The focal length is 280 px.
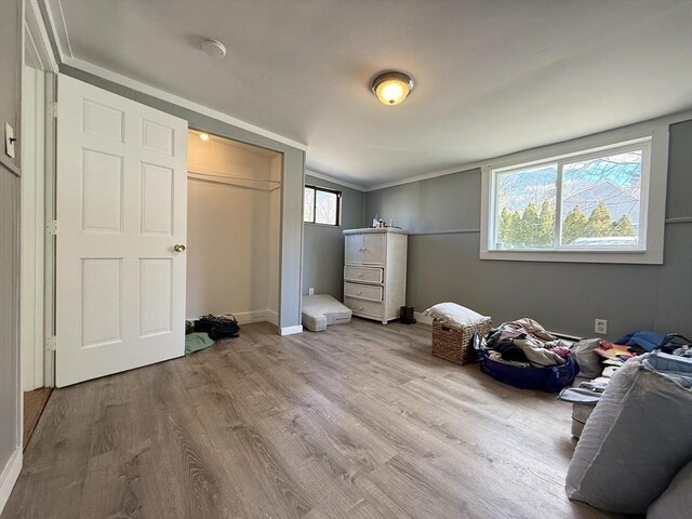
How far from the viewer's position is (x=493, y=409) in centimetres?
170

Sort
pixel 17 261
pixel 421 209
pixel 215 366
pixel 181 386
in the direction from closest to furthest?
pixel 17 261, pixel 181 386, pixel 215 366, pixel 421 209

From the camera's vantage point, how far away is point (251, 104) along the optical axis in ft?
7.79

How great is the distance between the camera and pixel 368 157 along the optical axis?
3.49 meters

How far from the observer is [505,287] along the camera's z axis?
10.7 ft

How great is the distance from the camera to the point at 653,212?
236 centimetres

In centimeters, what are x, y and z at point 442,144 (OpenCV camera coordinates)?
(105, -125, 302)

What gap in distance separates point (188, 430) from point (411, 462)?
1.11 m

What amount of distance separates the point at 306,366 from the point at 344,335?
3.11 feet

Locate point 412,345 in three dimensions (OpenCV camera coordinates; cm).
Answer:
(70, 90, 292)

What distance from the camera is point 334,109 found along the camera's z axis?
241cm

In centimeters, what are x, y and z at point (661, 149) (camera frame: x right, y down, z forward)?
(264, -92, 233)

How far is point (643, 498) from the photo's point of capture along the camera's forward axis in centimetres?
95

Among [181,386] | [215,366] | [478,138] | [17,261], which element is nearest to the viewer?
[17,261]

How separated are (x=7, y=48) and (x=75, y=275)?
4.26 ft

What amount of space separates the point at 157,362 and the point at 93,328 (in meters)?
0.52

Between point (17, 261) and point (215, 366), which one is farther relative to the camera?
point (215, 366)

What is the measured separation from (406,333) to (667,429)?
2510 millimetres

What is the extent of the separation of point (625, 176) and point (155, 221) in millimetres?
4110

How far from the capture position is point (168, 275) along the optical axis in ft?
7.27

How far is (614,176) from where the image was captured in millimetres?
2627

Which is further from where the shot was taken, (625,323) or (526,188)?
(526,188)
